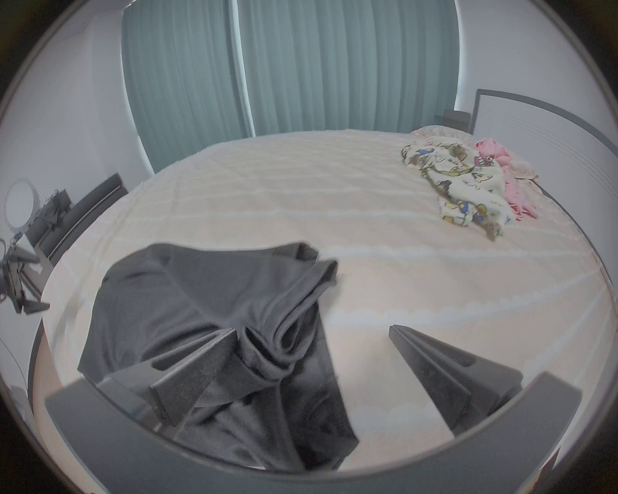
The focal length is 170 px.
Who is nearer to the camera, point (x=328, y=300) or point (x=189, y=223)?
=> point (x=328, y=300)
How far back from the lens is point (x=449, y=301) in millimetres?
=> 128 millimeters
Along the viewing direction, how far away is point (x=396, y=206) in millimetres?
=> 243 millimeters
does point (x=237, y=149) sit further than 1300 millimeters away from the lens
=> no
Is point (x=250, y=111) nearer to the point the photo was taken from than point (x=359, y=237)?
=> no
